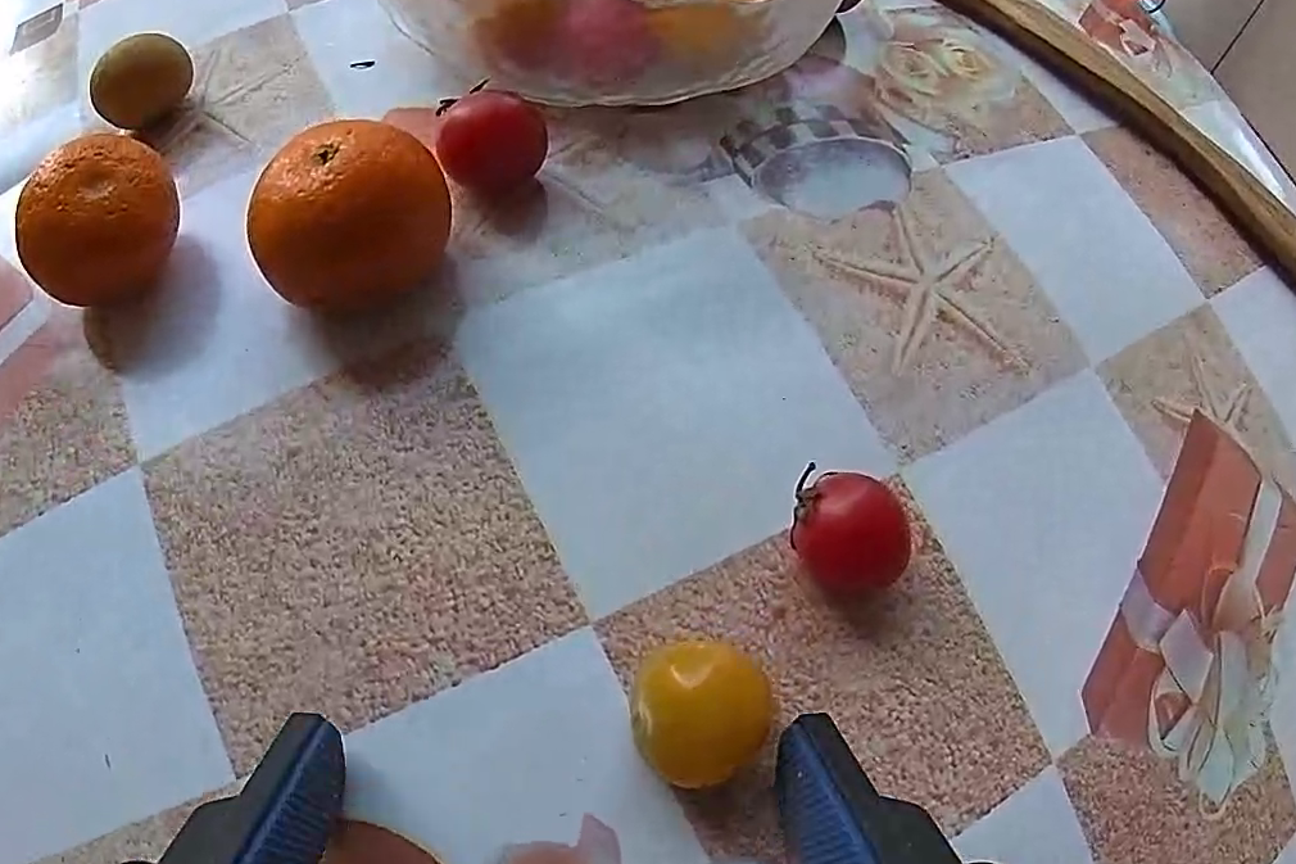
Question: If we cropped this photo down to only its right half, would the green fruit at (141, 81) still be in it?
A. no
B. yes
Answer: A. no

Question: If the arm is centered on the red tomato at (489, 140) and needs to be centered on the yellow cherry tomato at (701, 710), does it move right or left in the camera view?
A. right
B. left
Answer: A. right

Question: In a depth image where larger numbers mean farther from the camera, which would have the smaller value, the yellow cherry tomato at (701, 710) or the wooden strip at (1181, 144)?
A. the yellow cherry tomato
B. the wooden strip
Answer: A. the yellow cherry tomato

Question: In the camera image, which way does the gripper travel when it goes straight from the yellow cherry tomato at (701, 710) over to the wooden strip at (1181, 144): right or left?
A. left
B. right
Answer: B. right

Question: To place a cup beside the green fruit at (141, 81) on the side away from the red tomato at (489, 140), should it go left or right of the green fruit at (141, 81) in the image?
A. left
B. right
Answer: A. left

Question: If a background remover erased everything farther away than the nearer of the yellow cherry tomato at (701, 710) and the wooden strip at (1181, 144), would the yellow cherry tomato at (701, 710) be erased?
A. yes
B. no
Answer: B. no

